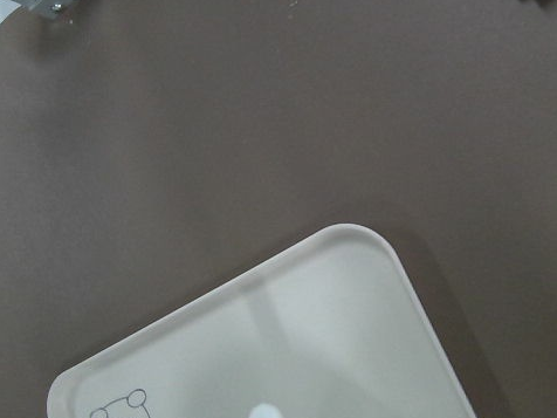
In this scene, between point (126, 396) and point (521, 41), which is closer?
point (521, 41)

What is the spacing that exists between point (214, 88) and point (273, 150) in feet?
0.207

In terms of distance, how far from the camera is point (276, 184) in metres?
0.355

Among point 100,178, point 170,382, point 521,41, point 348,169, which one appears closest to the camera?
point 521,41

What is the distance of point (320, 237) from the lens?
33.2 centimetres

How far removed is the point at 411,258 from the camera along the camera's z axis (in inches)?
12.39

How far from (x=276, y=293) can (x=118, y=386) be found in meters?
0.155

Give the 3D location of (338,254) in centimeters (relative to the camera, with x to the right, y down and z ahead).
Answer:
(3.7, 2.8, 33.3)

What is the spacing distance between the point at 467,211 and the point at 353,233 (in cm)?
6.7

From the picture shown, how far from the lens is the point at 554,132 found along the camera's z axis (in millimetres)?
281

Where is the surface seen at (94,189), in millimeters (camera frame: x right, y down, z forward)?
(-140, -15, 426)

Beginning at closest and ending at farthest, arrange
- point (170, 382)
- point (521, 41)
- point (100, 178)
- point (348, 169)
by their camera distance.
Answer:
point (521, 41)
point (348, 169)
point (170, 382)
point (100, 178)

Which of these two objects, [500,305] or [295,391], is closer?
[500,305]

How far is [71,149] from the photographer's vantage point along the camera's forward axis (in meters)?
0.436

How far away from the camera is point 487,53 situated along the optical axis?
11.69 inches

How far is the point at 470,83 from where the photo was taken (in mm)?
301

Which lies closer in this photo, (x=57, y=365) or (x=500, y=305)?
(x=500, y=305)

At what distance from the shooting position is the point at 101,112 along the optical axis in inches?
16.65

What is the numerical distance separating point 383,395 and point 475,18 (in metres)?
0.225

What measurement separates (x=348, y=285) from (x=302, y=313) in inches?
1.45

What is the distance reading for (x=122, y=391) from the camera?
41.1cm

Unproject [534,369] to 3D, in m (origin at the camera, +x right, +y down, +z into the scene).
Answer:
(0.139, 0.087, 0.283)

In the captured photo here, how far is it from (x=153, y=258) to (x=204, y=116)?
0.357 feet
